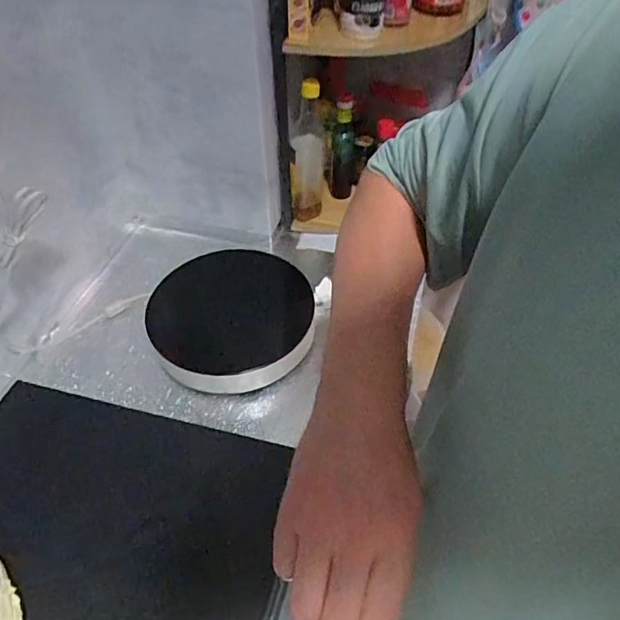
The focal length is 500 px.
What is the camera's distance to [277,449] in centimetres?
59.2

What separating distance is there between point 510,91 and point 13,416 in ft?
2.039

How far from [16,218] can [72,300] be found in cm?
24.4

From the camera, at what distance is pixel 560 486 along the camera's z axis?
0.244 metres

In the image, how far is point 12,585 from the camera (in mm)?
466

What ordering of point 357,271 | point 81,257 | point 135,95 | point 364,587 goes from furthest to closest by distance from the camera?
point 81,257
point 135,95
point 357,271
point 364,587

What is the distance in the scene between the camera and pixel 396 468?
11.25 inches

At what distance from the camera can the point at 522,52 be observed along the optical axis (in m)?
0.283

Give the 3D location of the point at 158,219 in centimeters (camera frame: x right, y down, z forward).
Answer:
(-30.1, -18.1, 99.6)

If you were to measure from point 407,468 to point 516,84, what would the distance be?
0.226 meters

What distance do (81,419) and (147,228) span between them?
0.495 meters

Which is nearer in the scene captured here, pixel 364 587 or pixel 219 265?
pixel 364 587

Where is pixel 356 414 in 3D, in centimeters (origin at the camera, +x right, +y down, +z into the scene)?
(2.8, 6.2, 30.0)

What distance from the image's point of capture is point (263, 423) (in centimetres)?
72.1

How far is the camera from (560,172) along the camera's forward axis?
252 millimetres

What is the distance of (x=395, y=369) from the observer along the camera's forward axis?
1.057 feet

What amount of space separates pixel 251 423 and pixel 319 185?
0.496 metres

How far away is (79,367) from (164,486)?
308 mm

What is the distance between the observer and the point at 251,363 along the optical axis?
775mm

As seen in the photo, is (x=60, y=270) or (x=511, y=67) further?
(x=60, y=270)

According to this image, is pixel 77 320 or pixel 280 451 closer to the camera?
pixel 280 451

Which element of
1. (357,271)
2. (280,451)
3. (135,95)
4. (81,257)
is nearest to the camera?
(357,271)

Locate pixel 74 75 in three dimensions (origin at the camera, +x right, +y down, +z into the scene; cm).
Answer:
(-34.5, -34.3, 73.3)
